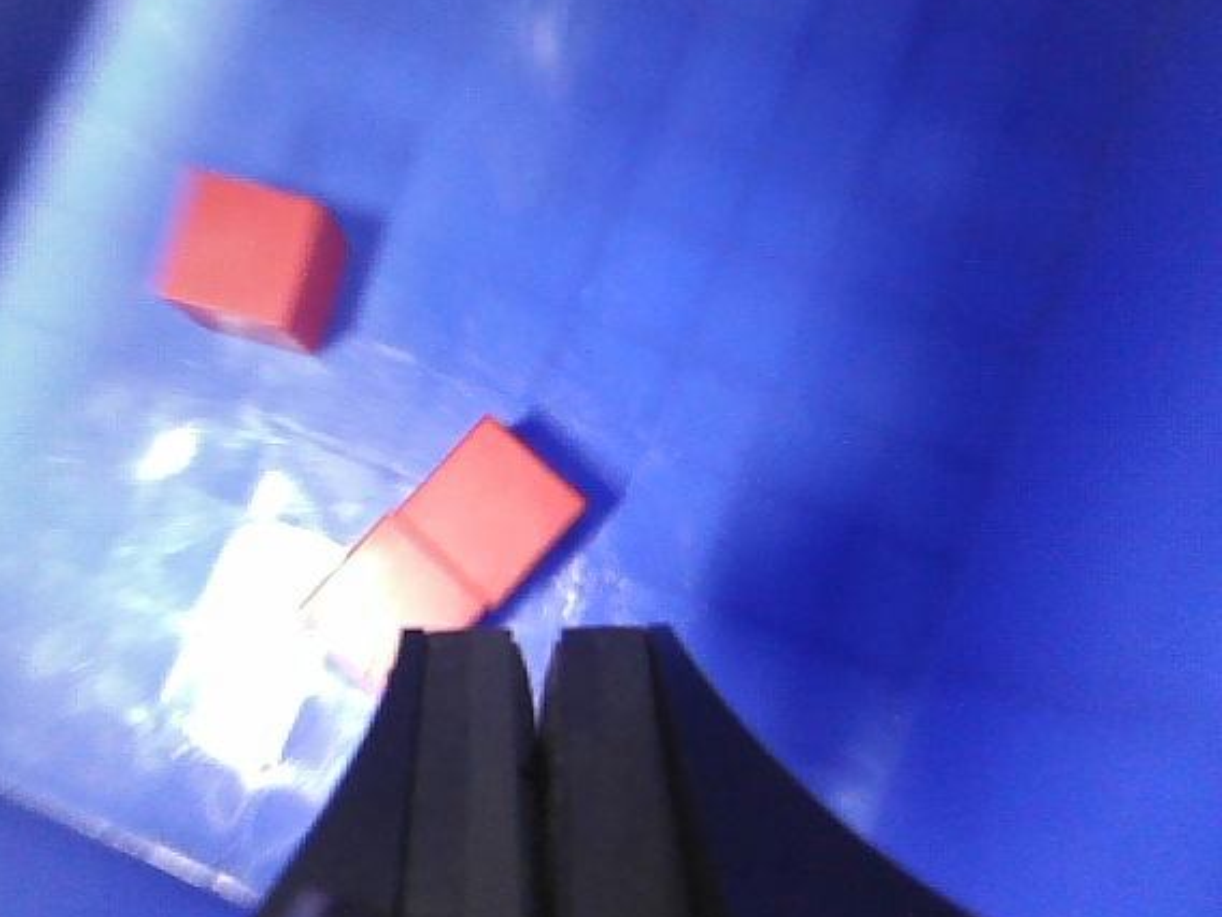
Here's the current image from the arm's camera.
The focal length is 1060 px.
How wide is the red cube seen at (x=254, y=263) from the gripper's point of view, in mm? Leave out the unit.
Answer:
48
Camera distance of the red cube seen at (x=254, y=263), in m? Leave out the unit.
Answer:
0.298
